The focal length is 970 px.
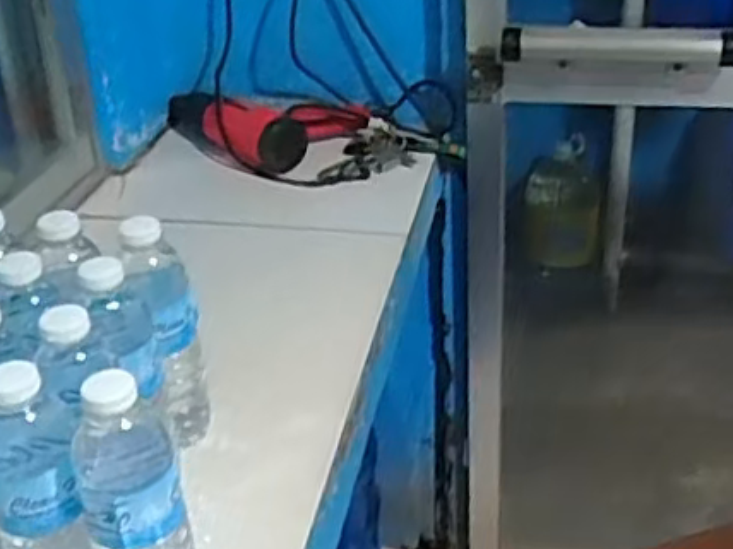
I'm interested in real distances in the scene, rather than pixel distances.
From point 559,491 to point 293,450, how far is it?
49.80 inches

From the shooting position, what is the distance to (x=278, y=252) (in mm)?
1108

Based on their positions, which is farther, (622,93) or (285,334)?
(622,93)

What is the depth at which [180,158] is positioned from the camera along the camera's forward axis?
4.299 ft

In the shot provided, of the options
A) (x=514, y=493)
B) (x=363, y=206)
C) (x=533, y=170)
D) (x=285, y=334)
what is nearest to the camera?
(x=285, y=334)

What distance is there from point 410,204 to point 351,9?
31.7 centimetres

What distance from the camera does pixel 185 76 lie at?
1.349 metres

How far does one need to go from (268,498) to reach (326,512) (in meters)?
0.053

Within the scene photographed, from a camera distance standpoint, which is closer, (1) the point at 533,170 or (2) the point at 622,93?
(2) the point at 622,93

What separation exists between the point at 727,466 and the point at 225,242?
1392 millimetres

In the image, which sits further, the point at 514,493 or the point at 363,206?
the point at 514,493

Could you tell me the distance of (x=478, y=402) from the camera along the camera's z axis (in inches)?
65.19

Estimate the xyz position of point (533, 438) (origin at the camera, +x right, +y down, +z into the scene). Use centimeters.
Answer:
(36.3, 35.6, 212.5)

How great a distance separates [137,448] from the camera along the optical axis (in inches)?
24.87

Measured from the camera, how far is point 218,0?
1.323m

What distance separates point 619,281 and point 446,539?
1005 mm

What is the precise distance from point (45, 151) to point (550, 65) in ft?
2.126

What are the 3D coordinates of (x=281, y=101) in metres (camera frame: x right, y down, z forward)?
(-0.121, -0.248, 1.387)

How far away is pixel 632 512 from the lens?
2.004 meters

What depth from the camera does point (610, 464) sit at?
206.3 centimetres

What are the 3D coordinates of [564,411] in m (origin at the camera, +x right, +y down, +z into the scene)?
(0.432, 0.298, 2.127)

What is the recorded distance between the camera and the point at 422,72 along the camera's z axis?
132.1 cm

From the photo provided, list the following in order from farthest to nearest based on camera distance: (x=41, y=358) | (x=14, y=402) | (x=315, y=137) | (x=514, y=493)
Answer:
1. (x=514, y=493)
2. (x=315, y=137)
3. (x=41, y=358)
4. (x=14, y=402)
